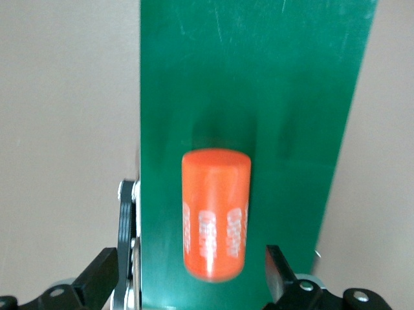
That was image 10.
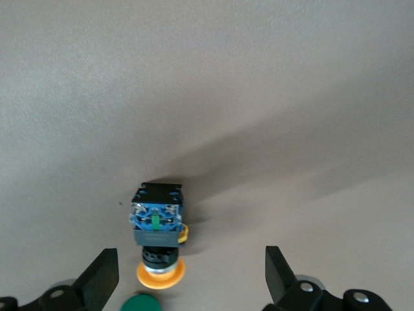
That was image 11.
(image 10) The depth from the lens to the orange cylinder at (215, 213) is 158 mm.
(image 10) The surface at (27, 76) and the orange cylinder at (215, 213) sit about 227 mm from each other.
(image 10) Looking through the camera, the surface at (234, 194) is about 159 mm away.
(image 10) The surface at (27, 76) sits 240 mm from the camera.
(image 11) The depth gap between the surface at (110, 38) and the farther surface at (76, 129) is 24 mm.
